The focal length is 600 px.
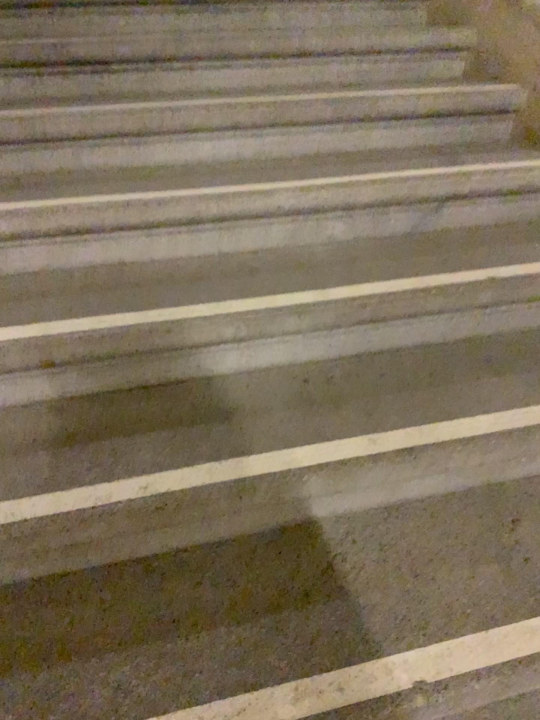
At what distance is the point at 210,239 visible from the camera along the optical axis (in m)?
1.45

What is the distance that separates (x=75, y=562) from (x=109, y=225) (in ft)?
2.48

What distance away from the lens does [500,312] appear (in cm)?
137

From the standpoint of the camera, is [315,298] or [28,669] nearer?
[28,669]

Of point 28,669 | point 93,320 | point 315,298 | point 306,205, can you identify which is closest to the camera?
point 28,669

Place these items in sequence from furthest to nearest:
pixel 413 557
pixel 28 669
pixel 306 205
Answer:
1. pixel 306 205
2. pixel 413 557
3. pixel 28 669

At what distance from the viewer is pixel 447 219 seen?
153 cm

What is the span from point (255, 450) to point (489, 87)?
1385 mm

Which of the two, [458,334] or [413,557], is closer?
[413,557]

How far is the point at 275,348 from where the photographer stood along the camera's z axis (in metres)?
1.29

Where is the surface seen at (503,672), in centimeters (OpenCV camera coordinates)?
(36, 50, 93)

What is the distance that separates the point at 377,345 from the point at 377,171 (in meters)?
0.53

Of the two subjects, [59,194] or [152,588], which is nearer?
[152,588]

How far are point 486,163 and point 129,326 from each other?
1.06 metres

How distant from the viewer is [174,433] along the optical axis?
1088 mm

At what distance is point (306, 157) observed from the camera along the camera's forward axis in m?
1.62

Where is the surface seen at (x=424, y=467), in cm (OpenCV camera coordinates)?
(28, 21, 109)

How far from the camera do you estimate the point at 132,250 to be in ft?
4.55

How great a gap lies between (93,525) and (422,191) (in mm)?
1104

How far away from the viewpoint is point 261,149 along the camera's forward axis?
1604 mm

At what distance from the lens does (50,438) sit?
1.08 metres

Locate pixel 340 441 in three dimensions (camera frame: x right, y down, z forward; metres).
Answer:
(0.12, 0.16, 1.04)
